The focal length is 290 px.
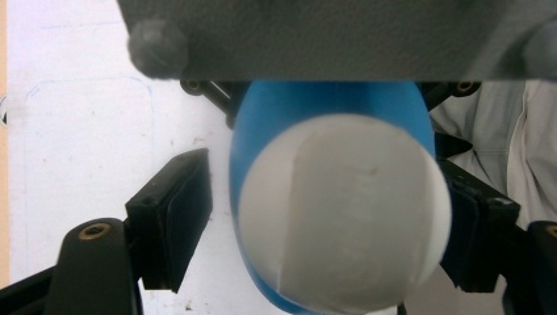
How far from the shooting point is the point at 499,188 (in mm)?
441

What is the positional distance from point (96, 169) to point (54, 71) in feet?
0.470

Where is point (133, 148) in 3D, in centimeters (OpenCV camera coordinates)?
(-18.7, -1.1, 36.5)

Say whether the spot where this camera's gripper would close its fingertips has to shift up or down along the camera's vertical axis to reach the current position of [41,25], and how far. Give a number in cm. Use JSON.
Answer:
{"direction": "up", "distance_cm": 18.3}

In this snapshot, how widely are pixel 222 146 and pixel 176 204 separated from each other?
266 mm

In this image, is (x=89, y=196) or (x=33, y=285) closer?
(x=33, y=285)

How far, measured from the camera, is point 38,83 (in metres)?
0.376

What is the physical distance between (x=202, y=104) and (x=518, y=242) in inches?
13.12

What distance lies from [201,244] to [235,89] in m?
0.310

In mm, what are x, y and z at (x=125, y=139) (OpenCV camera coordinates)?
(-198, -23, 366)

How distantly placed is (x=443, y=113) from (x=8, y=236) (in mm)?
673

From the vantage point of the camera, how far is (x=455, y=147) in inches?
21.87

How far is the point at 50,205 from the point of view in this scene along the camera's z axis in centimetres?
37.4

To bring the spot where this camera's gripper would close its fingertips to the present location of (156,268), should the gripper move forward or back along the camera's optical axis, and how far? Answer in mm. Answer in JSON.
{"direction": "back", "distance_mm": 24}

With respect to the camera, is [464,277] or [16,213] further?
[16,213]

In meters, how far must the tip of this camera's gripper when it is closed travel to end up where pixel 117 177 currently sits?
0.334

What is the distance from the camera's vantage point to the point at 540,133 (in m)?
0.390

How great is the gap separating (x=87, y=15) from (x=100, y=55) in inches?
2.24

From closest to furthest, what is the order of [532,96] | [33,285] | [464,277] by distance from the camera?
[33,285], [464,277], [532,96]

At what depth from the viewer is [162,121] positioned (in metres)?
0.362

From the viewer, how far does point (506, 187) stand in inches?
16.77

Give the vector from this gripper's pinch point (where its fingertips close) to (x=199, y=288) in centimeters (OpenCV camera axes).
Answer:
(-11.0, 15.6, 24.3)

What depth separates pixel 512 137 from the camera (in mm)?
416

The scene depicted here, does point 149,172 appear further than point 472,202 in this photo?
Yes

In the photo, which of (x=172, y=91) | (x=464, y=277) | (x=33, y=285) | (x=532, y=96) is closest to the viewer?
(x=33, y=285)

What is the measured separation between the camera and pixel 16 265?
0.377 metres

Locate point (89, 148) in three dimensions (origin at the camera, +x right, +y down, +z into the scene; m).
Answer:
(-0.247, -0.012, 0.370)
